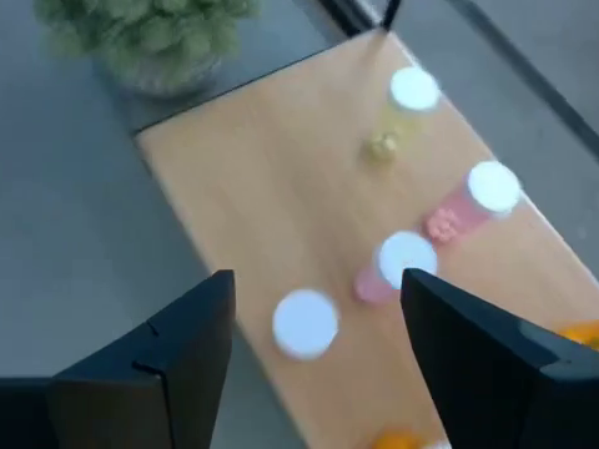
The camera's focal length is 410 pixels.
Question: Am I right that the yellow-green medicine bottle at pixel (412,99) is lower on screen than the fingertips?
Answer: No.

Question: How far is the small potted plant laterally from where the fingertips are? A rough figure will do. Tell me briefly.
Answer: Approximately 8 centimetres to the left.

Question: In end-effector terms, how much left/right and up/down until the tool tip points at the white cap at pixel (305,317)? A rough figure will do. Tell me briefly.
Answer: Approximately 0 centimetres to the left and 4 centimetres down.

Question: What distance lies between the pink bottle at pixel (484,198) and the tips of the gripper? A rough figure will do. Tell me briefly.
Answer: Approximately 12 centimetres.

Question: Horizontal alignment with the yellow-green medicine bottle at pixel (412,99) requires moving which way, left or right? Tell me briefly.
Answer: Hmm, right.

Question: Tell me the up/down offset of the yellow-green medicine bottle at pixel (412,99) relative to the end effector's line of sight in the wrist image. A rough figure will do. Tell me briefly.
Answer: 4 centimetres up relative to the gripper axis.

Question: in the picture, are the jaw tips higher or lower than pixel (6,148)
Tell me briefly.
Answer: In the picture, the jaw tips appear lower than pixel (6,148).

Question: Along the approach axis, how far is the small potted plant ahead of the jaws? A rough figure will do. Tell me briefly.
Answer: 15 centimetres forward.

